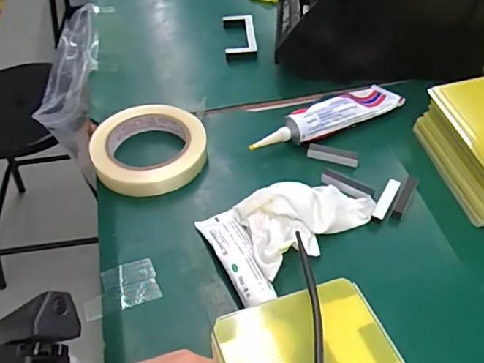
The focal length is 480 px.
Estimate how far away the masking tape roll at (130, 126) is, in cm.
49.6
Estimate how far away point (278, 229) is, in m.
0.41
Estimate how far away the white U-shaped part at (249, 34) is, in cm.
66.0
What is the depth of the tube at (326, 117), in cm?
52.3
